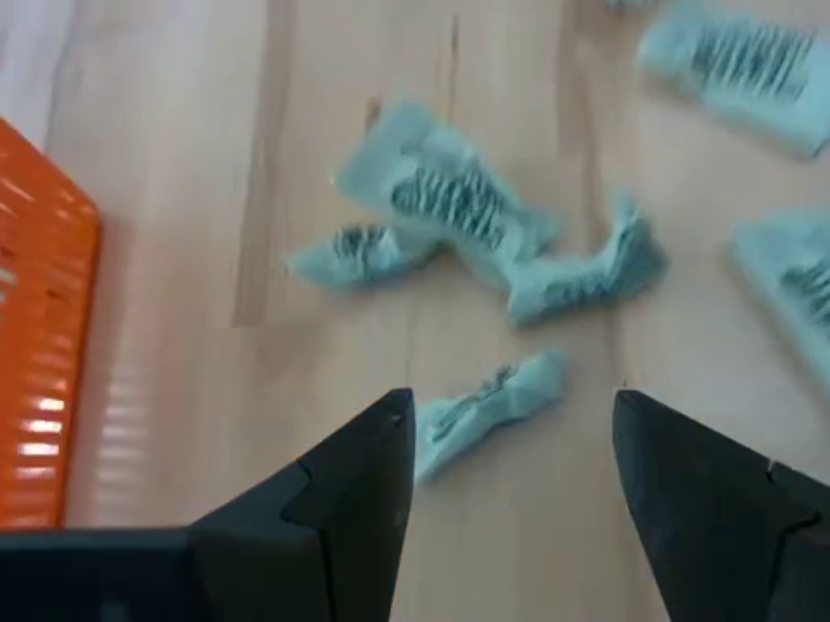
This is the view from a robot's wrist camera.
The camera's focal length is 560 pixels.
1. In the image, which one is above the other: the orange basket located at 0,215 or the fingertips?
the orange basket located at 0,215
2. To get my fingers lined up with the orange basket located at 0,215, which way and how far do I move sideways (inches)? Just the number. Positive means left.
+5.8
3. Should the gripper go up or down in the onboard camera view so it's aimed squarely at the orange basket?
up
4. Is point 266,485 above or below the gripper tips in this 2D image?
below
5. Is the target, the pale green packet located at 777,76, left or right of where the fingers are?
right
